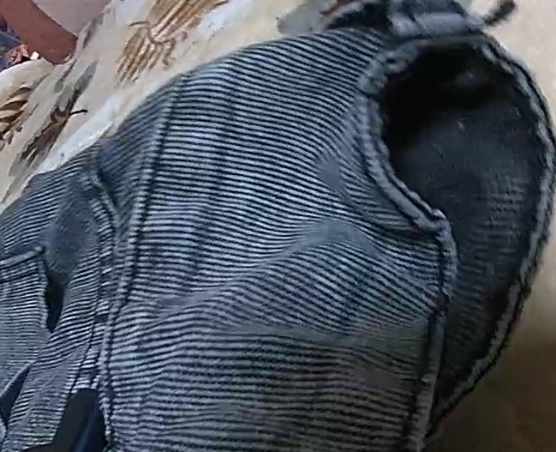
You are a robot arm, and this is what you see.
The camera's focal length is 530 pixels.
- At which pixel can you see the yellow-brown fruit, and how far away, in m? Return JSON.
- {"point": null, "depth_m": null}
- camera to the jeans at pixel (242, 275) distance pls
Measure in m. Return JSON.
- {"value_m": 0.108}
